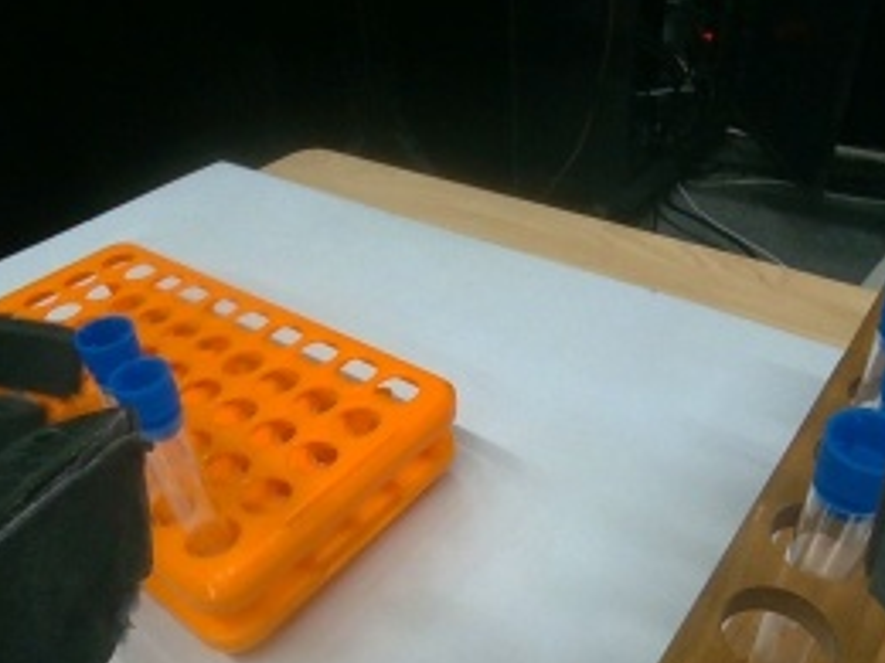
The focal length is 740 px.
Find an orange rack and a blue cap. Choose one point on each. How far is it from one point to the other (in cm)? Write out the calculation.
Orange rack: pixel (318, 419), depth ≈ 27.7 cm
Blue cap: pixel (856, 453), depth ≈ 13.9 cm
Gap in the image plane ≈ 12.3 cm
Depth gap = 27.7 − 13.9 = 13.8 cm
Straight-line distance = √(gap in the image plane² + depth gap²) = √(12.3² + 13.8²) = 18.5 cm
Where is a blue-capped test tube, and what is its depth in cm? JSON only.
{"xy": [144, 385], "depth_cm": 19.3}
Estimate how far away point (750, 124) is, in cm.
186.9
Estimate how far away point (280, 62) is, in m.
1.500
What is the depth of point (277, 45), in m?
1.482
